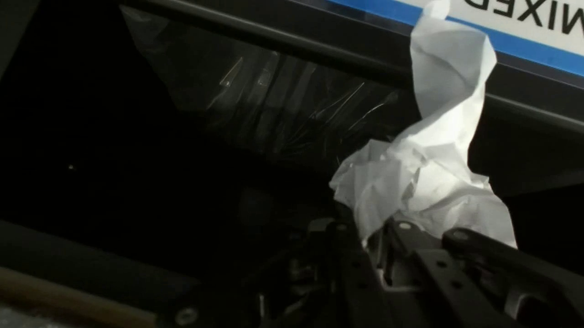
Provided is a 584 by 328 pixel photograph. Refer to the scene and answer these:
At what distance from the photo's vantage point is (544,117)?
0.165 meters

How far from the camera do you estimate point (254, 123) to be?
53.3 centimetres

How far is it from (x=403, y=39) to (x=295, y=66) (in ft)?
1.291

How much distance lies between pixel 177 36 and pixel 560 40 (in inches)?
10.12

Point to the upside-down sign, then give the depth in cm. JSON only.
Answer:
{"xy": [538, 32], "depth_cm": 17.1}

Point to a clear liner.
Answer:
(274, 104)

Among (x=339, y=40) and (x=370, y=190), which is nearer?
(x=370, y=190)

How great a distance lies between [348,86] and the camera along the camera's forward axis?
54.7cm

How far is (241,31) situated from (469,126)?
11.7 centimetres

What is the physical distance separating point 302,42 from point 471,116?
8.5 cm

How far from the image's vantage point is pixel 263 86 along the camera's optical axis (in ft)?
1.720

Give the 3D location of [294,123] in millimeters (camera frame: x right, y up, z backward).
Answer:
(1, 69, -540)

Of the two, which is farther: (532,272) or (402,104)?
(402,104)

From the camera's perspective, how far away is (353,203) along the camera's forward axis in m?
0.145

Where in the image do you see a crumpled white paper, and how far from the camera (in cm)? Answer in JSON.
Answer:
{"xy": [438, 168], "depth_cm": 14.5}

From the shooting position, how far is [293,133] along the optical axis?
0.539m

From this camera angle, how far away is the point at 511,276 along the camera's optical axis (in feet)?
0.331

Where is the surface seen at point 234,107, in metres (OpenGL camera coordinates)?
(-0.088, 0.087, -0.497)

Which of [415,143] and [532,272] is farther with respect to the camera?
[415,143]

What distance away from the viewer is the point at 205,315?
8.1 cm
